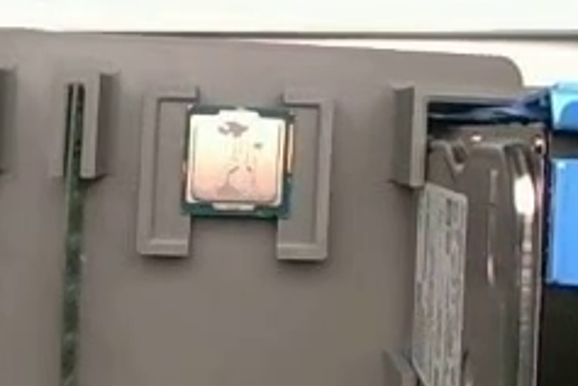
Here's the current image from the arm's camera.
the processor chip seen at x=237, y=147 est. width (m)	0.035
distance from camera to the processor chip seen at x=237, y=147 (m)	0.331
